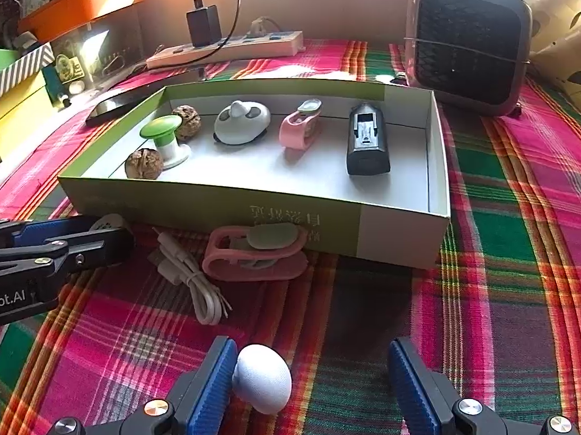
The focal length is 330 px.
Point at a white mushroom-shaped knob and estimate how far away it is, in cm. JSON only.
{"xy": [262, 379], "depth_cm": 10.3}
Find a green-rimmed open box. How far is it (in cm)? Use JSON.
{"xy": [397, 229], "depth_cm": 13.6}
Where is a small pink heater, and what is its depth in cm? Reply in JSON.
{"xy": [468, 47], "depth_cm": 21.6}
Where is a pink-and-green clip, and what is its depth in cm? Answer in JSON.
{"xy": [259, 251], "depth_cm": 14.1}
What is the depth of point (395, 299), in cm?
14.4
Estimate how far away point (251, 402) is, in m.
0.104
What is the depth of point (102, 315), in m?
0.146
